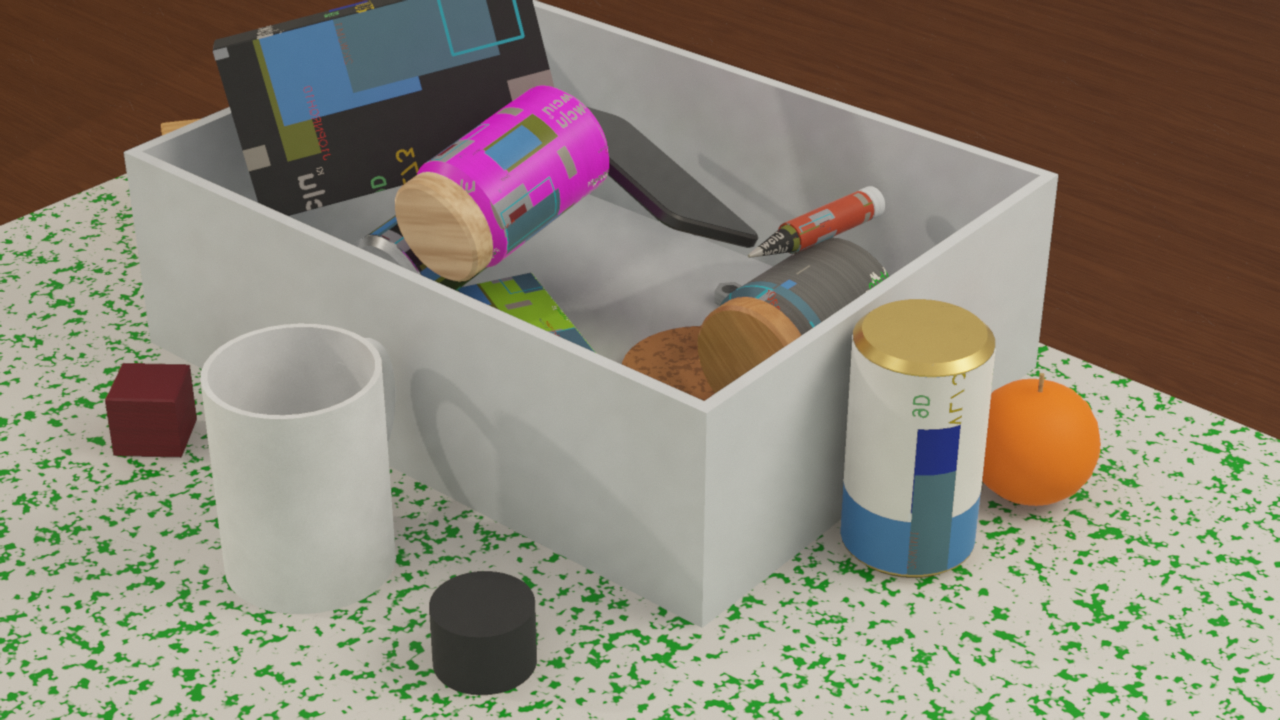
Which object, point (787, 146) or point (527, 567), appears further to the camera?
point (787, 146)

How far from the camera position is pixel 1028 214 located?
3.672 ft

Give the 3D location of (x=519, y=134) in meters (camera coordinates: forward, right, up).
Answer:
(1.099, -0.062, 0.116)

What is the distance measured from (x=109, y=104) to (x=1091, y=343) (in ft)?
4.540

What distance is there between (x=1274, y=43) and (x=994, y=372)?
2.141 meters

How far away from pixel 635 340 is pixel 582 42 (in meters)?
0.212

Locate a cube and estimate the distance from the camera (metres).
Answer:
(151, 410), 1.101 metres

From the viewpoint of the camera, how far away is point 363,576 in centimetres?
101.0

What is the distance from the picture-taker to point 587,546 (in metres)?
1.029

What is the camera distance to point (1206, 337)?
2408 millimetres

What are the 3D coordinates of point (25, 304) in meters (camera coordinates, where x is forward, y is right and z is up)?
(1.251, -0.360, 0.032)

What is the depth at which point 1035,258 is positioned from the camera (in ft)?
3.755

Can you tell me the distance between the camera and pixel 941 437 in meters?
0.983

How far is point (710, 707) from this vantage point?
3.119 ft

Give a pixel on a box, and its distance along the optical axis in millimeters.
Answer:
(372,91), 1148 millimeters

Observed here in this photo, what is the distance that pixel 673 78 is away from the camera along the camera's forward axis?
1.274 metres

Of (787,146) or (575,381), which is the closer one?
(575,381)

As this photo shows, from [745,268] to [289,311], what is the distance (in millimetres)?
301

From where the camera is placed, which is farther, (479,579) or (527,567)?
(527,567)
